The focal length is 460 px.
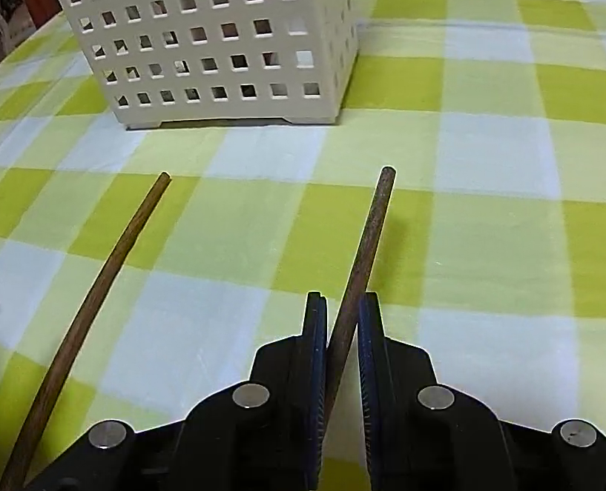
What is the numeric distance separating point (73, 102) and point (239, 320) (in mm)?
258

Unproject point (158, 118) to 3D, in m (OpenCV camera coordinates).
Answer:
(-0.086, -0.073, 0.253)

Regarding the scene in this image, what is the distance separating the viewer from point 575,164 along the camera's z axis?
18.3 cm

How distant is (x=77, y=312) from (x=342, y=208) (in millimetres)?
127

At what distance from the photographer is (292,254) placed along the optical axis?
0.607 ft

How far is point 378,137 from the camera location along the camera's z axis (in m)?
0.219

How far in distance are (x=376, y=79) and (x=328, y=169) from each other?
0.078 metres

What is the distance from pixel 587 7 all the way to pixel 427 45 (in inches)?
6.13

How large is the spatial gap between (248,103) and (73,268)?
123mm

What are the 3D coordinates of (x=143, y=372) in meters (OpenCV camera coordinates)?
(-0.061, 0.049, 0.163)

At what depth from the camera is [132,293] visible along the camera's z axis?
18.8 centimetres

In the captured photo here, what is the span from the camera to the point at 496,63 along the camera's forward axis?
0.793 feet

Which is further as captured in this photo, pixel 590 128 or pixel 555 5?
pixel 555 5

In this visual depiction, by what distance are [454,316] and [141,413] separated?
117 millimetres

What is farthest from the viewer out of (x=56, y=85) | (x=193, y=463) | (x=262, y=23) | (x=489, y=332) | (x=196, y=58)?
(x=56, y=85)

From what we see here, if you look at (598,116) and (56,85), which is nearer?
(598,116)

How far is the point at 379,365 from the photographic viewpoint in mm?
93

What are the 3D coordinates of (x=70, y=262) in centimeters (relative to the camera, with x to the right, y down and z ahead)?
(-11.5, 1.1, 20.7)

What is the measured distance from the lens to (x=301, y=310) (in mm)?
169

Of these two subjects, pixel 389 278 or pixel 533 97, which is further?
pixel 533 97

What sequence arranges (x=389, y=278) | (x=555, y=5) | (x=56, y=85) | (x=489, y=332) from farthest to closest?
(x=56, y=85) → (x=555, y=5) → (x=389, y=278) → (x=489, y=332)

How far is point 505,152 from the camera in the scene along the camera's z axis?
7.73 inches

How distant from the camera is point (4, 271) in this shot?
214 millimetres
